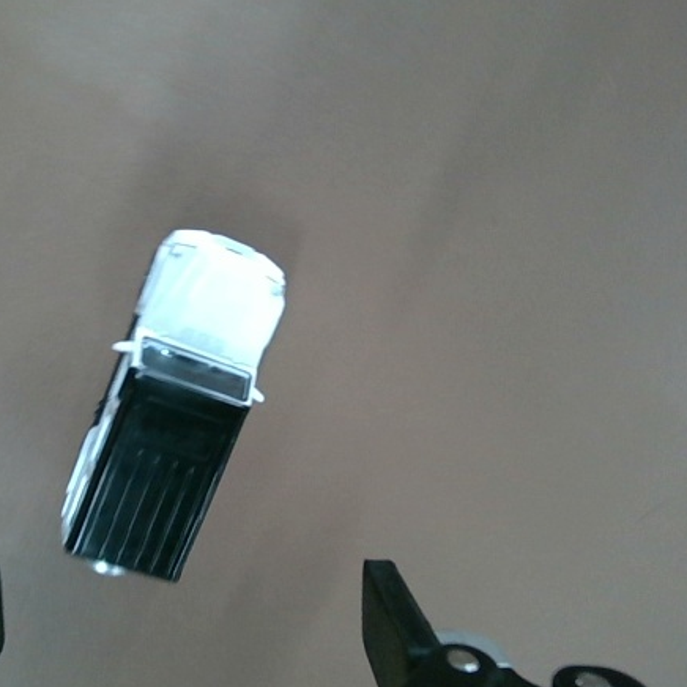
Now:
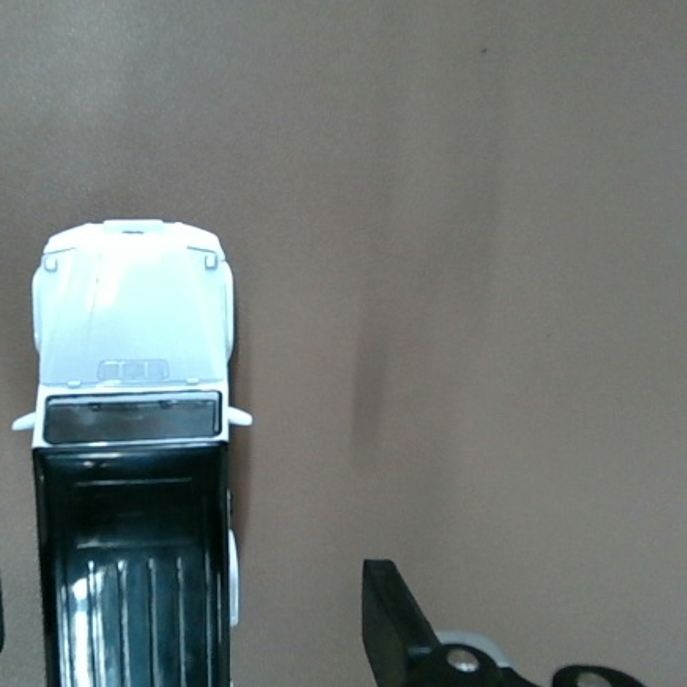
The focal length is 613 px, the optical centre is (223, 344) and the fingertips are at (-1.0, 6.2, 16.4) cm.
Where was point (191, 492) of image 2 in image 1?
[216, 430]
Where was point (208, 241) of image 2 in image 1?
[278, 276]
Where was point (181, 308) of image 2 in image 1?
[246, 308]
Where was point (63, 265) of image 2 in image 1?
[184, 255]
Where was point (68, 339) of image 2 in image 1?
[170, 304]
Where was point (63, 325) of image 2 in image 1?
[170, 294]
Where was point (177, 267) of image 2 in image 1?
[253, 284]
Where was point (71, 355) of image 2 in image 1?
[168, 315]
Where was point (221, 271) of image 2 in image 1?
[279, 299]
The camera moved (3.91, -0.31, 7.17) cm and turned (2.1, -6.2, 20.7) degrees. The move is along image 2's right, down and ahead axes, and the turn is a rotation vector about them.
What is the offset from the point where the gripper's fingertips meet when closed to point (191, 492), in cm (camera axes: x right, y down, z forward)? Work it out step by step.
In image 1: (216, 430)
Lens distortion: small
Without the rotation = (216, 430) rotated by (-2.1, 6.2, -20.7) degrees = (317, 438)
Disparity in x = 317 − 191 = 126 px
Pixels from centre = 317 − 223 = 94 px
Depth = (focal length × move right − pixels from centre × move ahead) ÷ disparity = (613 × 3.91 − 94 × 7.17) ÷ 126 = (2396.83 − 673.98) ÷ 126 = 1722.85 ÷ 126 = 13.7 cm
Right of the camera = (x − centre x) × depth ÷ focal length = (191 − 223) × 13.7 ÷ 613 = -0.7 cm
Down from the camera = (y − centre y) × depth ÷ focal length = (492 − 344) × 13.7 ÷ 613 = 3.3 cm
From the fingertips = (right, down, depth) − fingertips = (-0.7, 3.3, 13.7) − (-1.0, 6.2, 16.4) = (0.3, -2.9, -2.7) cm
Is that point where the fingertips would close? no
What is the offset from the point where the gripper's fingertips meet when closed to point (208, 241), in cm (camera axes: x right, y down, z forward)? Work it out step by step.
In image 1: (278, 276)
Lens distortion: small
Without the rotation = (278, 276) rotated by (-2.1, 6.2, -20.7) degrees = (320, 270)
Disparity in x = 320 − 208 = 112 px
Pixels from centre = 320 − 223 = 97 px
Depth = (focal length × move right − pixels from centre × move ahead) ÷ disparity = (613 × 3.91 − 97 × 7.17) ÷ 112 = (2396.83 − 695.49) ÷ 112 = 1701.34 ÷ 112 = 15.2 cm
Right of the camera = (x − centre x) × depth ÷ focal length = (208 − 223) × 15.2 ÷ 613 = -0.4 cm
Down from the camera = (y − centre y) × depth ÷ focal length = (241 − 344) × 15.2 ÷ 613 = -2.6 cm
From the fingertips = (right, down, depth) − fingertips = (-0.4, -2.6, 15.2) − (-1.0, 6.2, 16.4) = (0.6, -8.8, -1.2) cm
Is that point where the fingertips would close? no
